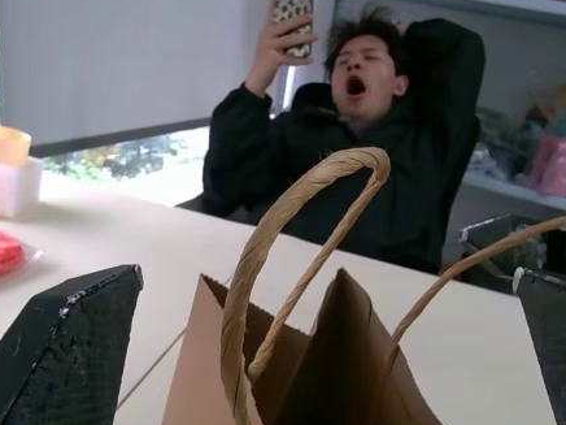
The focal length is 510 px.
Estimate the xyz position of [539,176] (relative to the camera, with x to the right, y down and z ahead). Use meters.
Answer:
(0.730, -0.102, 1.481)

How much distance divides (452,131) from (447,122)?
2.1 cm

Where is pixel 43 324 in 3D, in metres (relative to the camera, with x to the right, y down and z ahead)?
(-0.032, 0.015, 0.067)

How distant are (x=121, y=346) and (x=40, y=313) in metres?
0.02

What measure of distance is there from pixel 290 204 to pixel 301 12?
859 millimetres

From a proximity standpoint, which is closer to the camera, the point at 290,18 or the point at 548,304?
the point at 548,304

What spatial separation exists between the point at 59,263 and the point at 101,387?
0.49 meters

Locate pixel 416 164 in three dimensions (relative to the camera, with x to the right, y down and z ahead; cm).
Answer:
(25.7, -9.2, 101.1)

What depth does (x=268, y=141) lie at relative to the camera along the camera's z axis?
104.3 centimetres

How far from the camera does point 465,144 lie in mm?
1080

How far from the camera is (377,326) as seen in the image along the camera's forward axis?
0.22m

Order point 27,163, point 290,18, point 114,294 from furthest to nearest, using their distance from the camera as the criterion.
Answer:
point 290,18 → point 27,163 → point 114,294

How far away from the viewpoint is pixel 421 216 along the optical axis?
39.16 inches

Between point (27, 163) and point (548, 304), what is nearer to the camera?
point (548, 304)

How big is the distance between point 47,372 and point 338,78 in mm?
1059

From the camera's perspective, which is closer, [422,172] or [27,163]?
[27,163]

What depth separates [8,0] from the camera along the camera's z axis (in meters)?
0.92

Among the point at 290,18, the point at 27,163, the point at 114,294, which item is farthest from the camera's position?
the point at 290,18

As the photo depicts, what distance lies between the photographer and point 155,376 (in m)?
0.38

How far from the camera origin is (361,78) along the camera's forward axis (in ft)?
3.43

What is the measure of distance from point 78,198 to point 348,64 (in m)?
0.61

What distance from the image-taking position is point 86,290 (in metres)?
0.08

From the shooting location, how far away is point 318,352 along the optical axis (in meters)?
0.24
